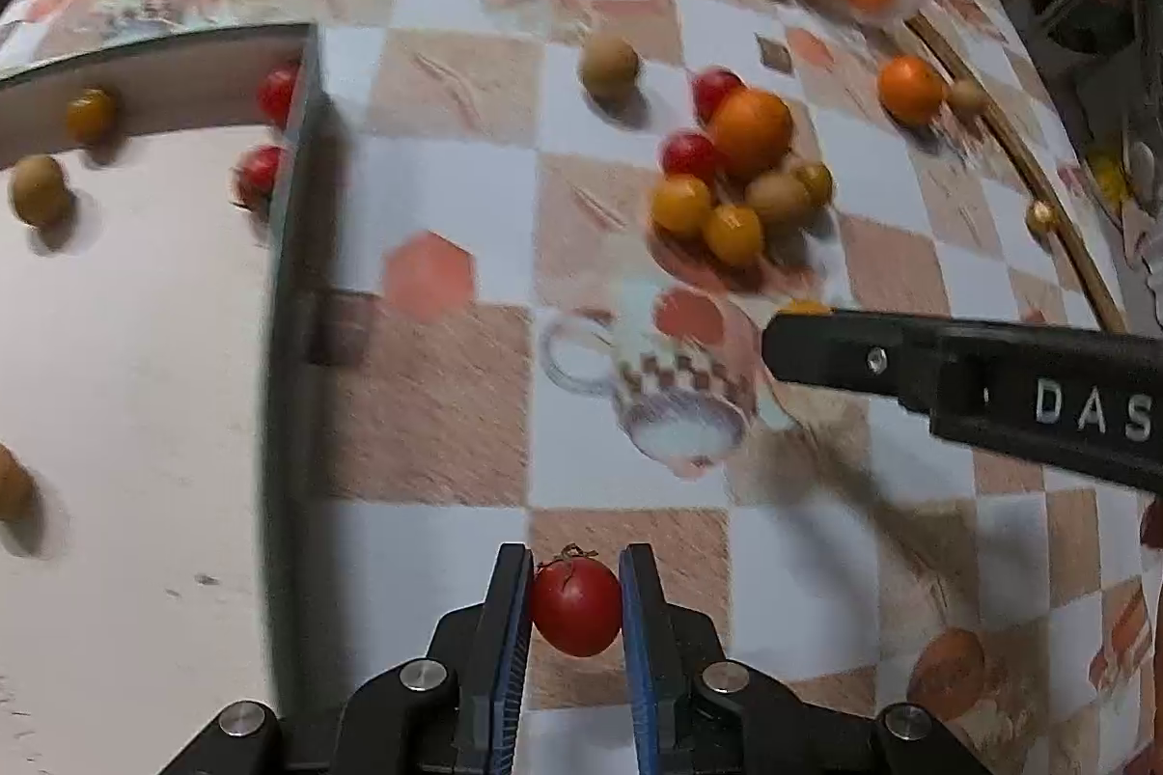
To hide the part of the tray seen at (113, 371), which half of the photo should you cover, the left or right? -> Left
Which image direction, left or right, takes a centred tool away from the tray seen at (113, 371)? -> Right
